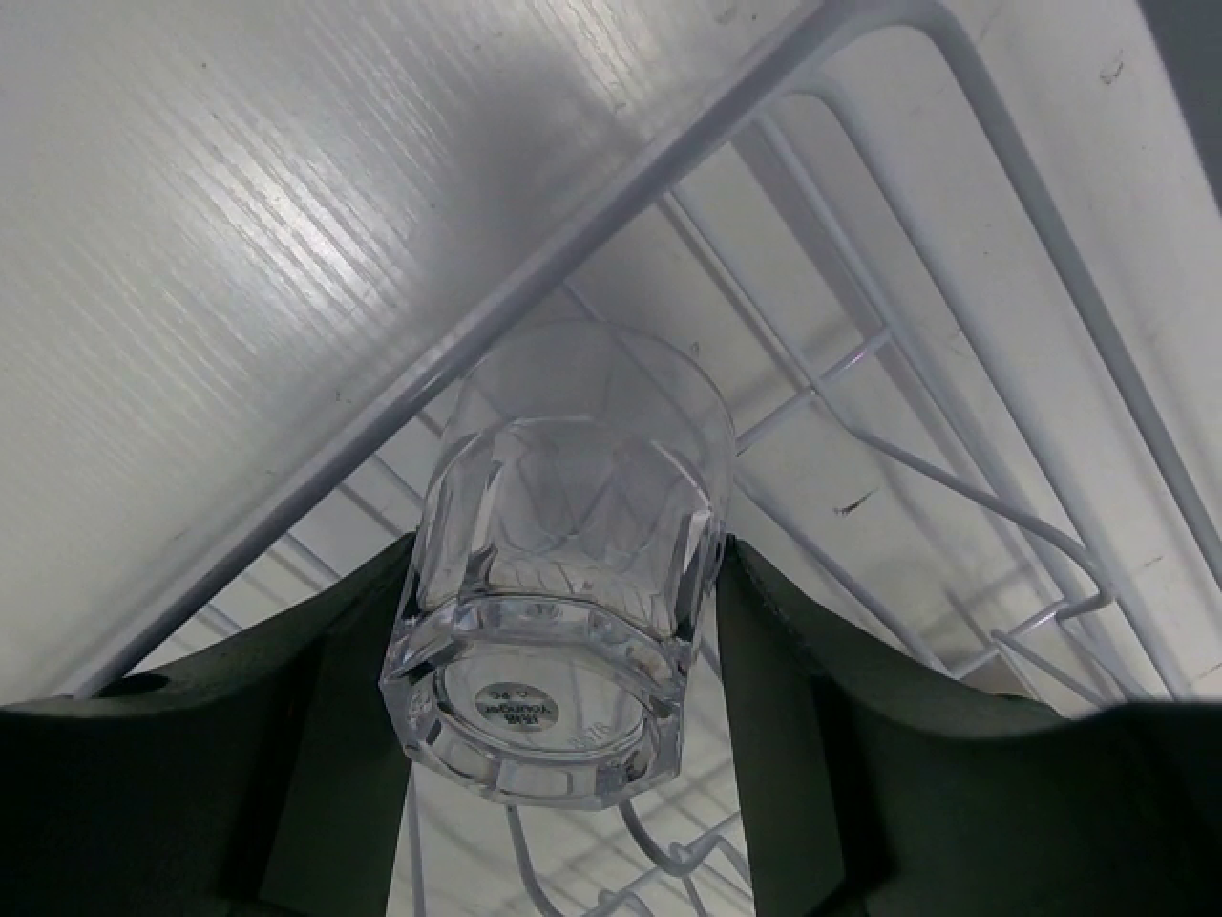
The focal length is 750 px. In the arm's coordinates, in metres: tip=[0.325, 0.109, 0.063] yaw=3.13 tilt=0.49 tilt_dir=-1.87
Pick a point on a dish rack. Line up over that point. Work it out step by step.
Dish rack: pixel (1075, 562)
Spot straight below the gripper: (578, 552)
Gap right in the image ≈ 0.164 m
Gap up in the image ≈ -0.046 m
Image right, in the arm's axes = (cos(yaw), sin(yaw)) = (cos(3.13), sin(3.13)) = (-1.000, 0.012)
Image up, in the arm's axes = (-sin(yaw), cos(yaw)) = (-0.012, -1.000)
Move = gap right · image right + gap up · image up = 0.164 · (-1.000, 0.012) + (-0.046) · (-0.012, -1.000) = (-0.163, 0.048) m
Goal = tip + move = (0.325, 0.109) + (-0.163, 0.048) = (0.162, 0.157) m
Length of the move = √((-0.163)² + 0.048²) = 0.170 m
Lined up before the move (within 0.02 m)? 0.170 ≥ 0.02, so no
